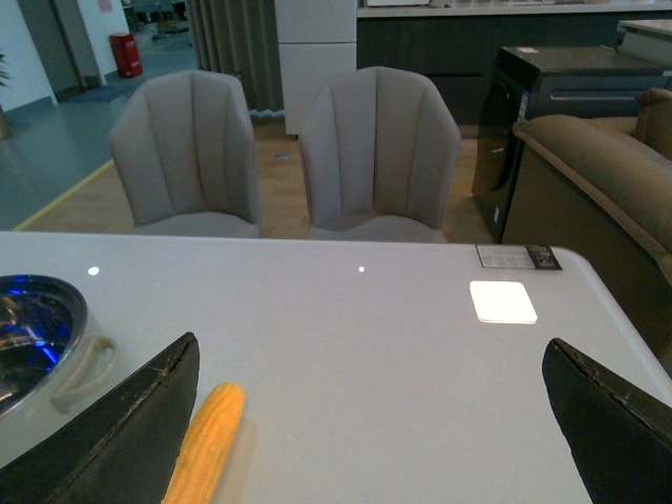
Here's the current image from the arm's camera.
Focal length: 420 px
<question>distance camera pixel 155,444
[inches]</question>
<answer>3.1 in, roughly.</answer>
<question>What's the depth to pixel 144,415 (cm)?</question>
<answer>Looks like 7.5 cm.</answer>
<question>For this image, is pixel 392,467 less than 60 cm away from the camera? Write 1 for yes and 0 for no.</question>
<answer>1</answer>
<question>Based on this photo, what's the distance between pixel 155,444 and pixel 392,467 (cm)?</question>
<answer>~40.3 cm</answer>
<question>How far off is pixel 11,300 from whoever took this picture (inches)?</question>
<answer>About 18.4 in from the camera.</answer>
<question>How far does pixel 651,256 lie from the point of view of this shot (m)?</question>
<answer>Pixel 651,256 sits about 0.970 m away.</answer>
